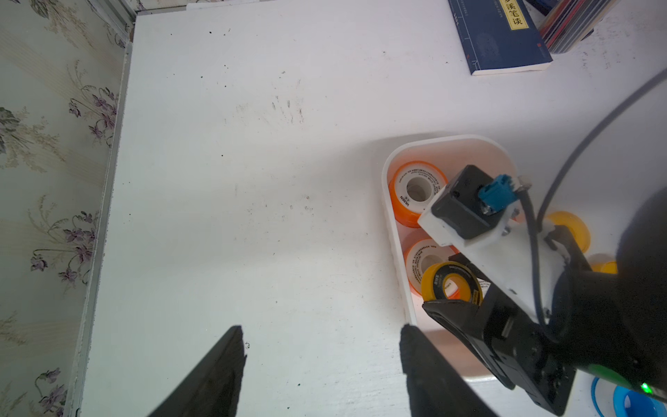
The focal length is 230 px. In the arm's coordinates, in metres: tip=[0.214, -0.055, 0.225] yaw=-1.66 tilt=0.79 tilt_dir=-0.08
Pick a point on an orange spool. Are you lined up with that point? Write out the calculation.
Orange spool: at (418, 181)
Going straight down, the gripper lands at: (331, 304)
Error right in the picture ≈ 0.110 m
Error up in the picture ≈ 0.139 m
Picture right, in the arm's axes = (cos(yaw), sin(yaw)) = (cos(-1.66), sin(-1.66)) = (-0.089, -0.996)
Picture up, in the arm's axes = (-sin(yaw), cos(yaw)) = (0.996, -0.089)
Move = error right * picture right + error up * picture up = 0.110 * (-0.089, -0.996) + 0.139 * (0.996, -0.089) = (0.129, -0.122) m
Target = tip + move = (0.214, -0.055) + (0.129, -0.122) = (0.343, -0.177) m
Distance to move = sqrt(0.129^2 + (-0.122)^2) = 0.178 m
Lined up (within 0.02 m)? 0.178 >= 0.02, so no
